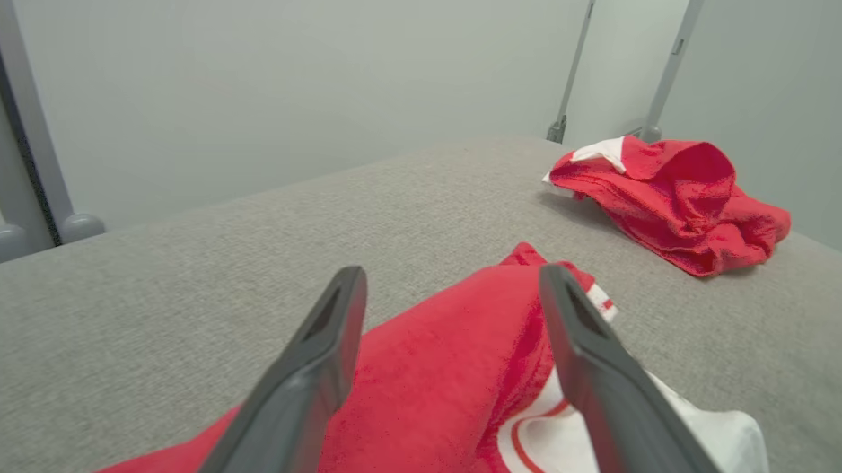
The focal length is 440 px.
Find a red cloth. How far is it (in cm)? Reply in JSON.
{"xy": [675, 203], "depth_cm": 31.0}
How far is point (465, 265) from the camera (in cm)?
25.4
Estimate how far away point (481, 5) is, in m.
0.759
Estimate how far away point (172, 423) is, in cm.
15.0
